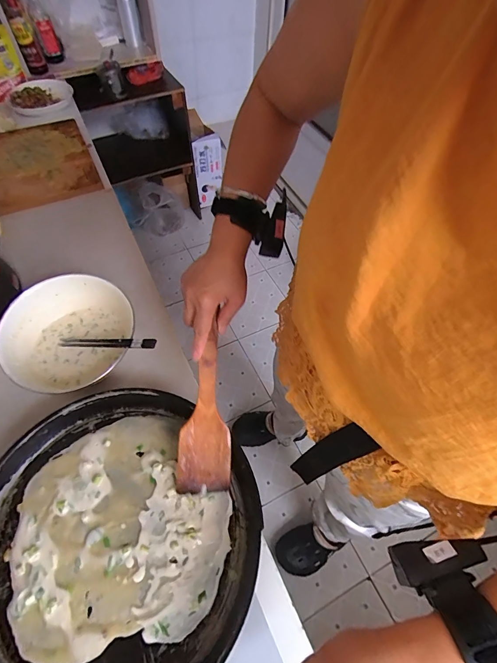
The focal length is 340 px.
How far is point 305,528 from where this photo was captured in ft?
3.570

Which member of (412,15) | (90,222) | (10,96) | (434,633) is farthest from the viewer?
(10,96)

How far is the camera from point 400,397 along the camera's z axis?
23.7 centimetres

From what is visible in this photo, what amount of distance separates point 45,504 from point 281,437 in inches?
28.98

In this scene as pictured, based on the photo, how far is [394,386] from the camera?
0.238 metres

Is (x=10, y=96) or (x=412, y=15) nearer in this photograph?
(x=412, y=15)

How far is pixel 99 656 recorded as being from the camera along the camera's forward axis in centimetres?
37.2

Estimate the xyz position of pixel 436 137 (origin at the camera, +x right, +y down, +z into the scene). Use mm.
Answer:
(99, -102, 179)

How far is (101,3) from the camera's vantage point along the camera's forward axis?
1.131 meters

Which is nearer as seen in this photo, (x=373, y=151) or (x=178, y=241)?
(x=373, y=151)

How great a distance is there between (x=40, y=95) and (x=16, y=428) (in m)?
1.050

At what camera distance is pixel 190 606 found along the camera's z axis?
396 mm

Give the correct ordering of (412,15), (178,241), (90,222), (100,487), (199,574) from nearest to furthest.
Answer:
1. (412,15)
2. (199,574)
3. (100,487)
4. (90,222)
5. (178,241)

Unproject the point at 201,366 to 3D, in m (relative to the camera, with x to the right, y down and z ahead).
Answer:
(-0.062, 0.044, 0.455)

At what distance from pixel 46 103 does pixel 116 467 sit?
111.8 cm

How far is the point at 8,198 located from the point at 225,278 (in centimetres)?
68.2

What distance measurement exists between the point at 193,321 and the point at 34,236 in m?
0.527

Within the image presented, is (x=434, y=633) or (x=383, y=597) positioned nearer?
(x=434, y=633)

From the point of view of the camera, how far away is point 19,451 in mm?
449

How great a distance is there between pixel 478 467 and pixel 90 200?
88.8 cm

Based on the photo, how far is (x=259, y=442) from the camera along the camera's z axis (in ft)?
3.996

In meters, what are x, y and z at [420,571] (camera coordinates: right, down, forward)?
(0.140, 0.195, 0.296)

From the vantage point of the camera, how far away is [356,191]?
0.755ft
